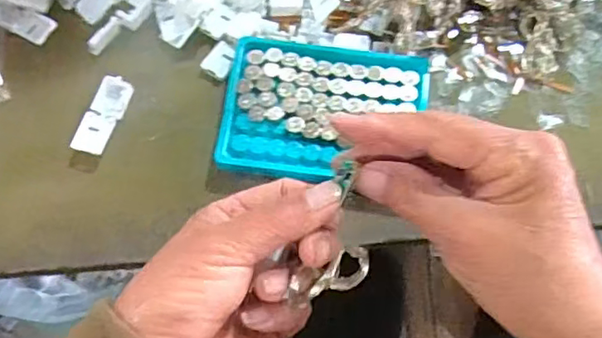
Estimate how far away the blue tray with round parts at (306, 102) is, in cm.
38.7
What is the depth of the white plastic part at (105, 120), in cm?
38.8
